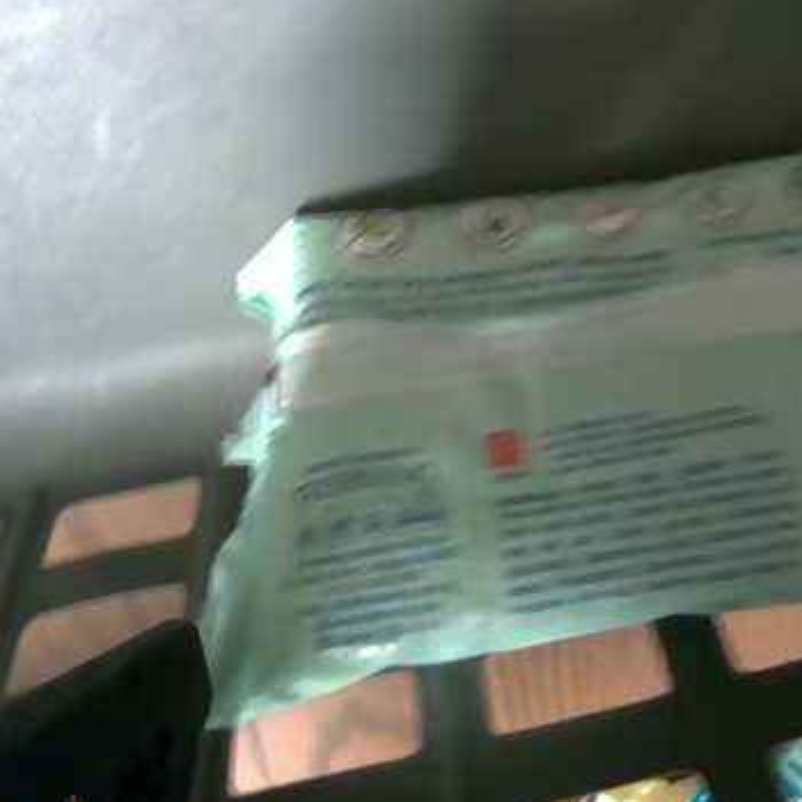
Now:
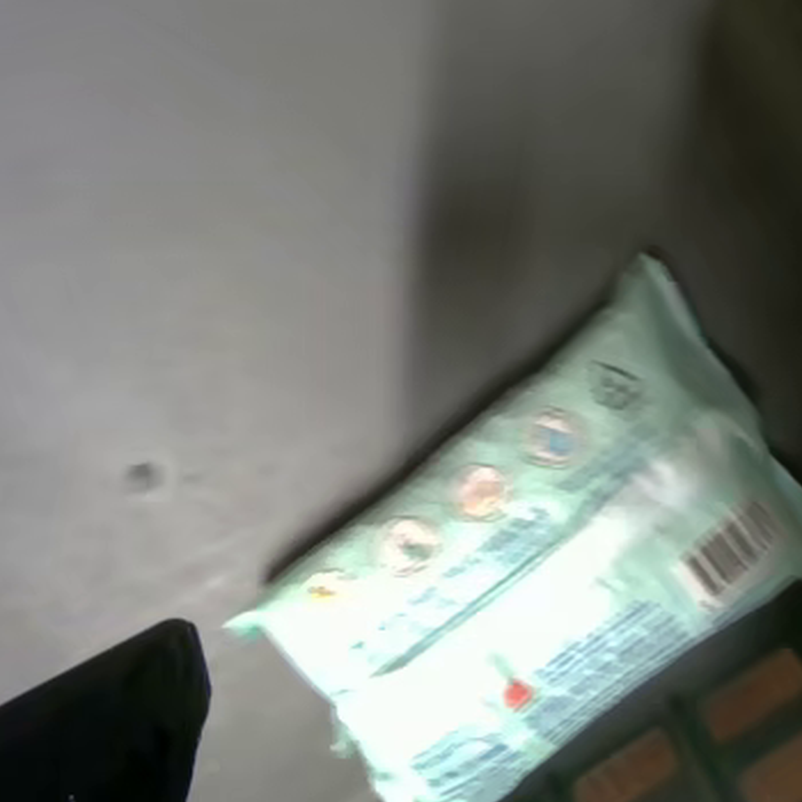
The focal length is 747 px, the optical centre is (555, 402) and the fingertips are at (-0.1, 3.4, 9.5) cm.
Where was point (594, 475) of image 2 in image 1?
[748, 239]
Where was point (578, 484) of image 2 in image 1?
[725, 240]
